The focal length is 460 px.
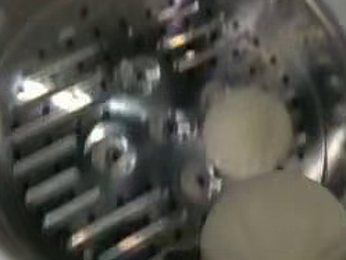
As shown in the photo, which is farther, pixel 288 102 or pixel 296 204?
pixel 288 102

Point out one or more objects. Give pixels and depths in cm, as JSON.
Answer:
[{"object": "steamer", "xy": [71, 114], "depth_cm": 35.9}, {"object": "bun", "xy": [243, 128], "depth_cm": 34.6}]

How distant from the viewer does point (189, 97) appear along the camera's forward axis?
37.4 cm

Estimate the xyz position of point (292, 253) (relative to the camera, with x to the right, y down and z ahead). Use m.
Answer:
(0.053, 0.055, 0.196)

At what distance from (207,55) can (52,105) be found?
0.414ft

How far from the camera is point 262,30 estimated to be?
15.01 inches

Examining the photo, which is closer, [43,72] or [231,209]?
[231,209]

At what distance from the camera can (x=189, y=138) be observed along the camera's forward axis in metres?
0.366

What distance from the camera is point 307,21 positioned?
363 mm

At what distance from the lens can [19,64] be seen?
0.360 m

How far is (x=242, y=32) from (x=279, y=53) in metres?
0.036

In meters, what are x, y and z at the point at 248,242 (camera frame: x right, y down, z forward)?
(0.034, 0.051, 0.202)

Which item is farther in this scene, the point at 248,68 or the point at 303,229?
the point at 248,68

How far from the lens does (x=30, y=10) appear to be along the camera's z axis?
0.358 metres

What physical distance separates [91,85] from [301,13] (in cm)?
17.7

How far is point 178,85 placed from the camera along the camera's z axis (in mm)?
374

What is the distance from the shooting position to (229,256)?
0.203 m

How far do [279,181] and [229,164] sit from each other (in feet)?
0.415
